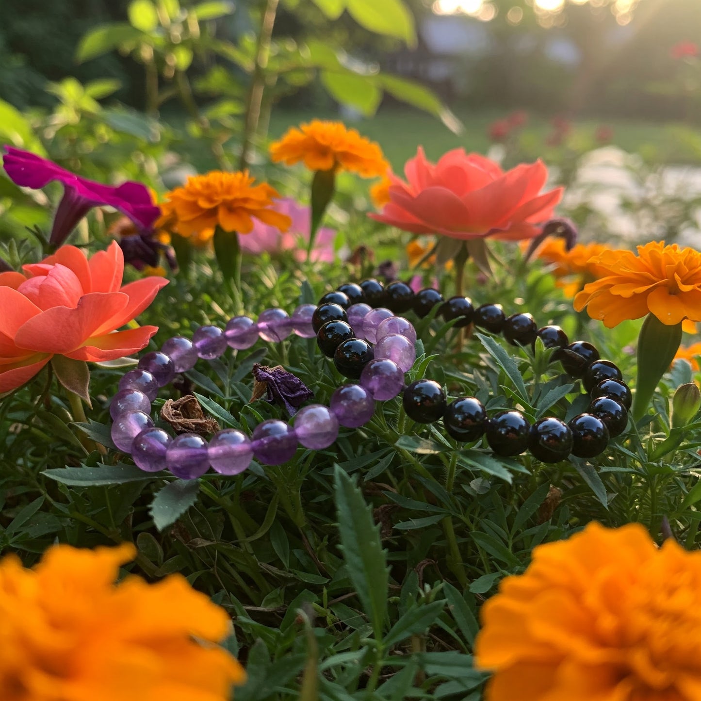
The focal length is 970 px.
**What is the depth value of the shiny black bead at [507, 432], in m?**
Around 0.172 m.

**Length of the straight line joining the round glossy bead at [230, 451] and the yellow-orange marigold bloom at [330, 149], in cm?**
Around 13.8 cm.

